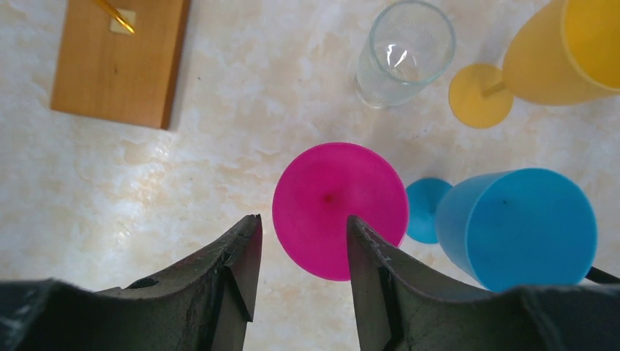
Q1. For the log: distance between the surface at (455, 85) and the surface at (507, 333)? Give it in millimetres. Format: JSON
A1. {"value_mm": 374}

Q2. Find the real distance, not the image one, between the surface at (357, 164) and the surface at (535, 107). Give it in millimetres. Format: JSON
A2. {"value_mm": 297}

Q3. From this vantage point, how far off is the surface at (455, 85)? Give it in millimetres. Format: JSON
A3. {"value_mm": 358}

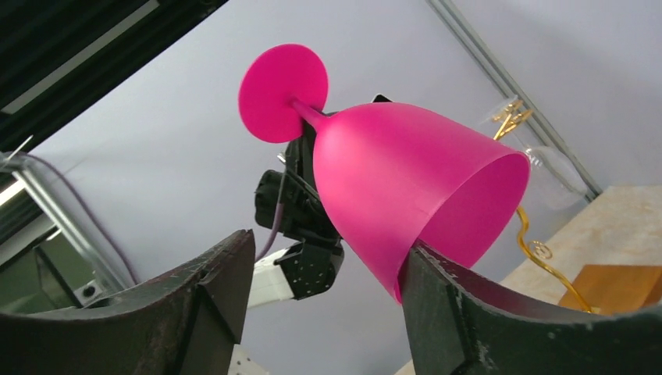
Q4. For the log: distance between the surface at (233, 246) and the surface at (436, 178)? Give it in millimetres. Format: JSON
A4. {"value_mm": 77}

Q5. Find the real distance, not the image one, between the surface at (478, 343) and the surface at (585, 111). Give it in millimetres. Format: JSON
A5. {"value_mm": 835}

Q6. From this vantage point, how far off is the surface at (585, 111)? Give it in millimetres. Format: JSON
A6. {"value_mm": 702}

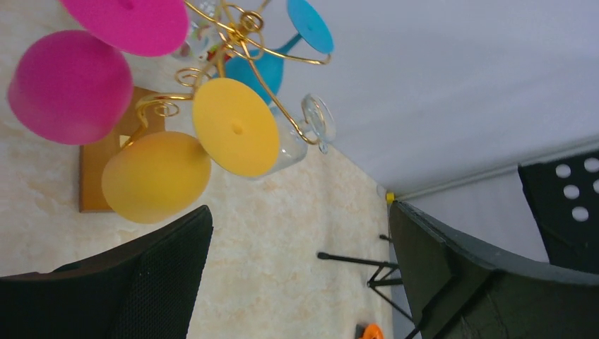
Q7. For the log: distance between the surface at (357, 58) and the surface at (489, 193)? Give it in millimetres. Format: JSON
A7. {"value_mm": 622}

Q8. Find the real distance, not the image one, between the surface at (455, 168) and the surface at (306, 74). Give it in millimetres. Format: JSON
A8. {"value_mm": 598}

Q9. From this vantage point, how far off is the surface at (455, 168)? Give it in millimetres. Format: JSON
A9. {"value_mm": 996}

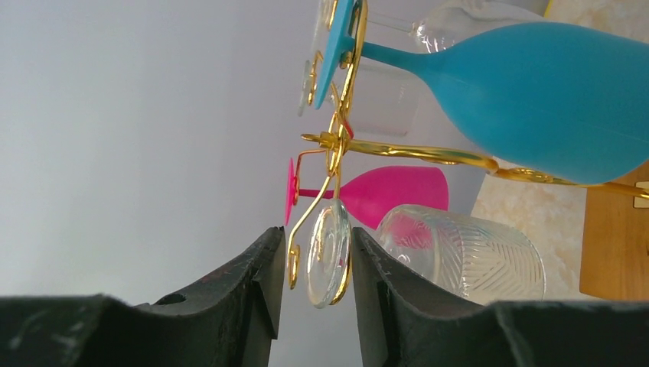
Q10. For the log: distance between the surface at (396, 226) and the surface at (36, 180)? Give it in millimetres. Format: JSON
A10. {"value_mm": 654}

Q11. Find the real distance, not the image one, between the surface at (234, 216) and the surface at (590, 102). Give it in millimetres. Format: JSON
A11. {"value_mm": 552}

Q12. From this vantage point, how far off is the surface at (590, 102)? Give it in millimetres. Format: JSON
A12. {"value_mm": 154}

